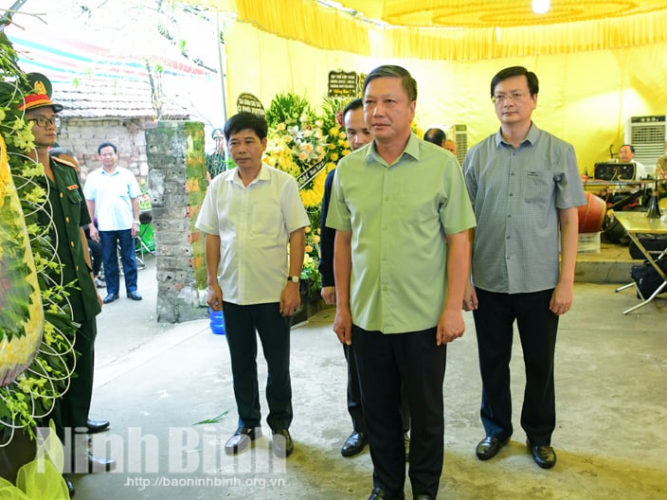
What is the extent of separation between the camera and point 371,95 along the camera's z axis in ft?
7.43

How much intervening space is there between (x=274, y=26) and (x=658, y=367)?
15.7ft

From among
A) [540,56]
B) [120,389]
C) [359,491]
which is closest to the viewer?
[359,491]

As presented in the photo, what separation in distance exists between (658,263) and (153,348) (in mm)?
4387

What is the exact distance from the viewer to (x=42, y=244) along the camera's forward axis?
2.39 metres

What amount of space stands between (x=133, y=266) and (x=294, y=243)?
452cm

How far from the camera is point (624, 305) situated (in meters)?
5.80

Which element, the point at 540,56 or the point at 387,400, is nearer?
the point at 387,400

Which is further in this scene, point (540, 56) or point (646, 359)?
point (540, 56)

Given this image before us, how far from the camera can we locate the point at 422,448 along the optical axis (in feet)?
8.14

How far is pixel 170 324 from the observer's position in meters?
5.79

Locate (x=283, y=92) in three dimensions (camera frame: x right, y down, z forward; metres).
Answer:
(-0.53, -1.69, 7.07)

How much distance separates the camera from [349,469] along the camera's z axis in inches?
117

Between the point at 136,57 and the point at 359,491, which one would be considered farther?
the point at 136,57

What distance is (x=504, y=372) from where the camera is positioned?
2.98m

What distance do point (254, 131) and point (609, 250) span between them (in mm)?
5772

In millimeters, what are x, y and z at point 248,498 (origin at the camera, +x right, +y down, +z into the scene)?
(-353, 1037, 2768)

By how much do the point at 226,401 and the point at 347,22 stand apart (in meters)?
6.17

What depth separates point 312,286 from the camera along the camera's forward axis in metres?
5.66

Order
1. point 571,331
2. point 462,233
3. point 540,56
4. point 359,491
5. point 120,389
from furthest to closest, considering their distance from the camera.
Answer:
point 540,56 > point 571,331 > point 120,389 > point 359,491 > point 462,233

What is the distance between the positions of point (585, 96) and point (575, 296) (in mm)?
5620

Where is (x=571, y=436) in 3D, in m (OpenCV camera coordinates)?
(1.16, 0.91, 3.23)

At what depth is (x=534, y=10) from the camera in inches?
273
